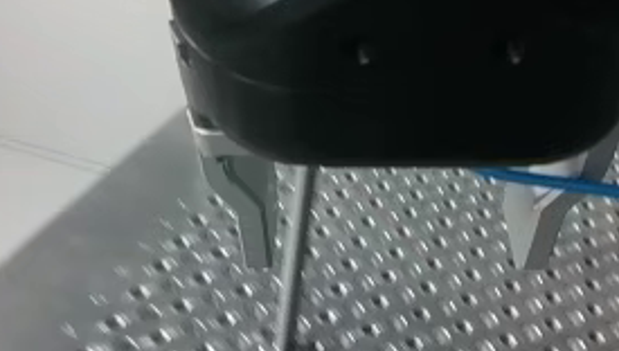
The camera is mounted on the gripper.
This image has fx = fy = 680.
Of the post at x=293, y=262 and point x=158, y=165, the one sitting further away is point x=158, y=165.
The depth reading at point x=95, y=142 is 1544 mm.
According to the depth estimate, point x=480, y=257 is 357 mm from the camera.
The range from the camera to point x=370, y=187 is 400 mm.
